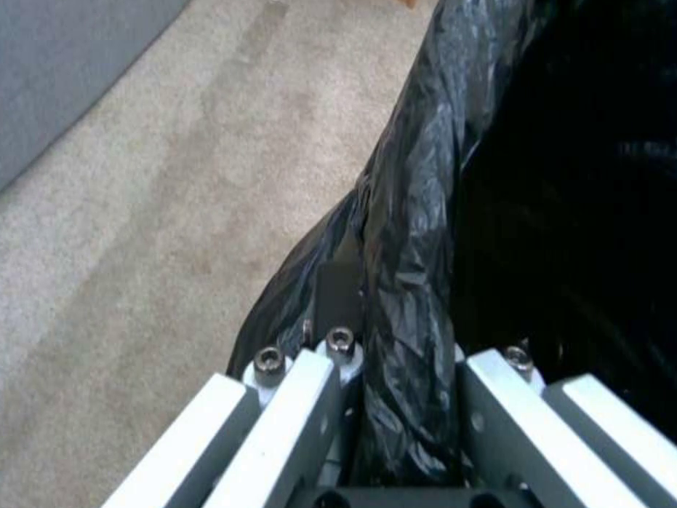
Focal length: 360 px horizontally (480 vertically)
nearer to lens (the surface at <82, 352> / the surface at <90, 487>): The surface at <90, 487>
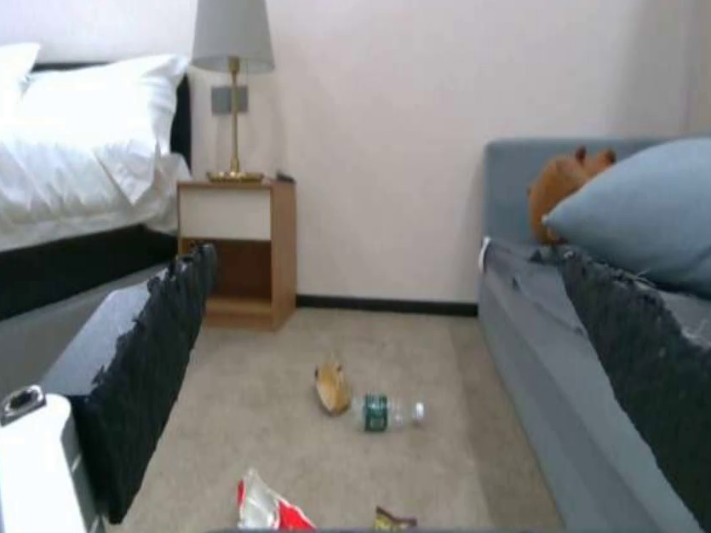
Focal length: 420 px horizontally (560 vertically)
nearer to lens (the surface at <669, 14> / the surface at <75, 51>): The surface at <669, 14>
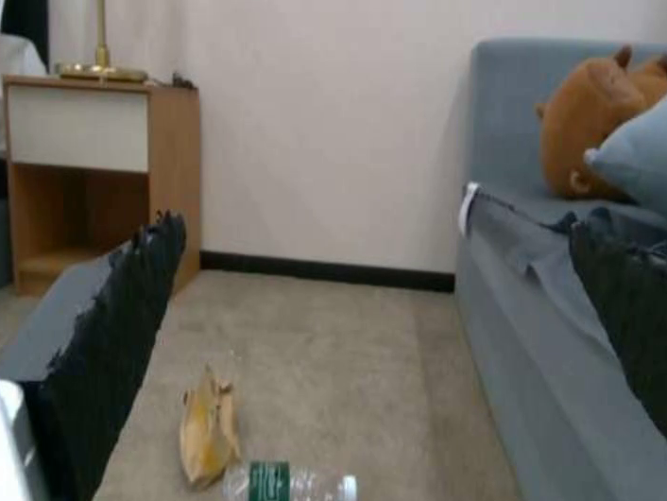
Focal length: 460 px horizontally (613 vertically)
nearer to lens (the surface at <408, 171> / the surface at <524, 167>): The surface at <524, 167>
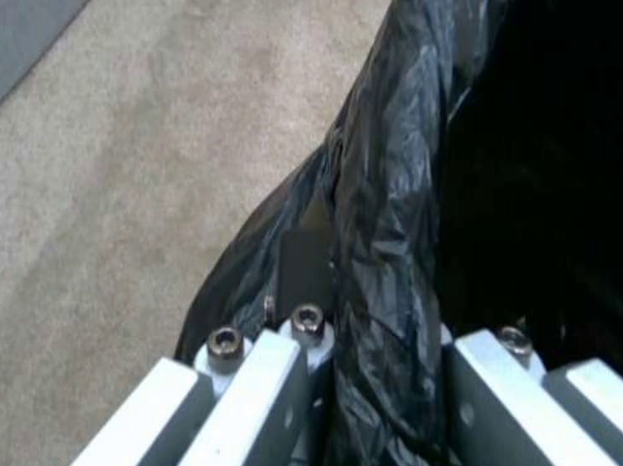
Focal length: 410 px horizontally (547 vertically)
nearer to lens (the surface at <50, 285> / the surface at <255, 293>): The surface at <255, 293>
